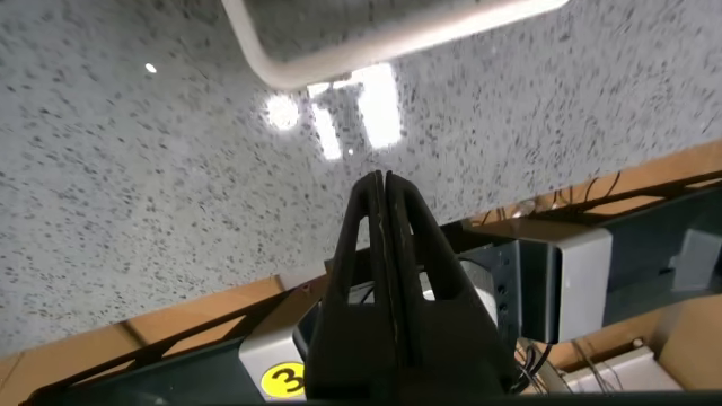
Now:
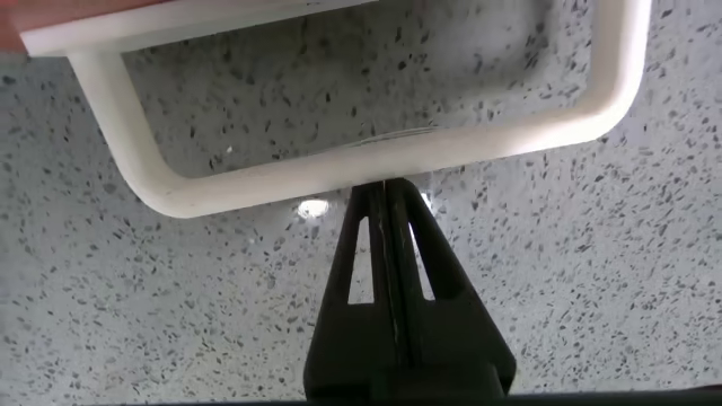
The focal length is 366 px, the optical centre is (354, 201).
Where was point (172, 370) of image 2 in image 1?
[232, 186]
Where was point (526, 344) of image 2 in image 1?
[519, 134]
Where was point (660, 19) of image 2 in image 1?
out of view
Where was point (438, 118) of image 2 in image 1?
out of view
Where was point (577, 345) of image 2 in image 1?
[558, 132]
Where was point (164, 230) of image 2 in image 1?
[214, 46]
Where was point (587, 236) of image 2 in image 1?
[568, 25]
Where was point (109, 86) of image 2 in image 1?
out of view
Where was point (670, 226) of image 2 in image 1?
[636, 9]
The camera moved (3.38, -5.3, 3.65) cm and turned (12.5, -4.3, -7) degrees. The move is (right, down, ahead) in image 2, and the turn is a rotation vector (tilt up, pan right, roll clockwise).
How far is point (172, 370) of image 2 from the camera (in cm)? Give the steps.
In image 1: (232, 186)
Lens distortion: small
Without the rotation = (232, 186) rotated by (-12.5, 4.3, 7) degrees = (259, 253)
Parallax in y = 253 - 370 = -117 px
Pixels from centre = 253 - 201 = 52 px
Depth = (focal length * move down - pixels from centre * move ahead) / parallax = (366 * (-5.3) - 52 * 3.65) / (-117) = (-1939.8 - 189.8) / (-117) = -2129.6 / (-117) = 18.2 cm
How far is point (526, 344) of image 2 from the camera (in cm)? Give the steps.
In image 1: (519, 134)
Lens distortion: small
Without the rotation = (519, 134) rotated by (-12.5, 4.3, 7) degrees = (554, 236)
Parallax in y = 236 - 344 = -108 px
Pixels from centre = 236 - 201 = 35 px
Depth = (focal length * move down - pixels from centre * move ahead) / parallax = (366 * (-5.3) - 35 * 3.65) / (-108) = (-1939.8 - 127.75) / (-108) = -2067.55 / (-108) = 19.1 cm
